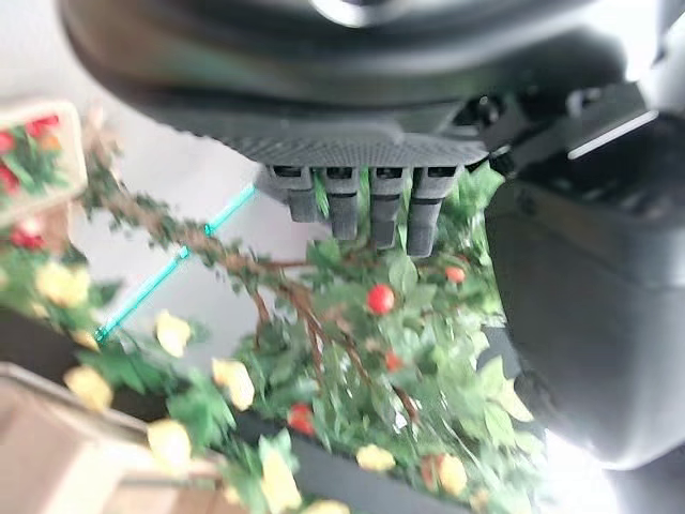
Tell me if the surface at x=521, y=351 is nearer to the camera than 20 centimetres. Yes
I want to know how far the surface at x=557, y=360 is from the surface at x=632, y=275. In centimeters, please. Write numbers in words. Three centimetres
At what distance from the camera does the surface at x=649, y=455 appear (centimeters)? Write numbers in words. Seven centimetres
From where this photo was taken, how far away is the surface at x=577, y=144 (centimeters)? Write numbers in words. Six centimetres
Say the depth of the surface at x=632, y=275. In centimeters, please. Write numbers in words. Six centimetres
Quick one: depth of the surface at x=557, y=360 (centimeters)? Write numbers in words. Eight centimetres
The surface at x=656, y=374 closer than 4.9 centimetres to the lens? No
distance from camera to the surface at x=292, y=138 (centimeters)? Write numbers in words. Seven centimetres
